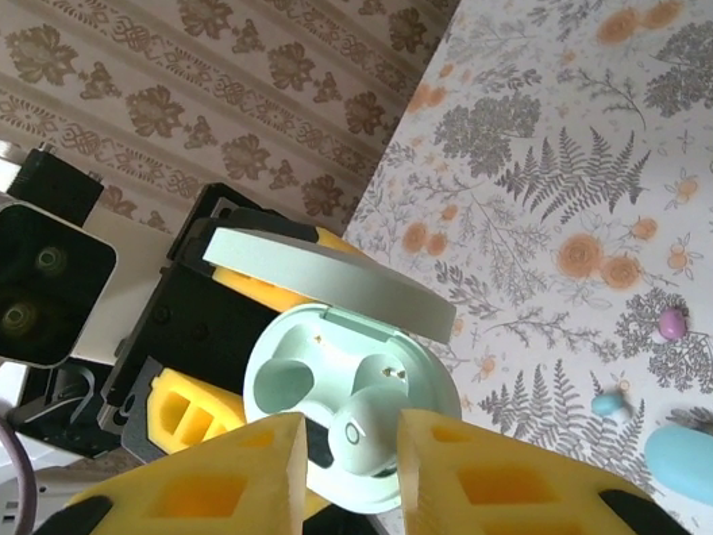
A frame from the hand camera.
[request] what sideways move puts the gripper in line with the purple bud at 673,322?
A: 0.23m to the right B: 0.23m to the left
[reply] A
[request] Quick one: lateral offset from the jaws to the bluish bud at 608,404?
A: 0.20m to the right B: 0.20m to the left
[reply] A
[request] The purple bud at 673,322: how far in front of the fingers, along the direction the hand points?
A: 0.24m B: 0.12m C: 0.17m
[reply] A
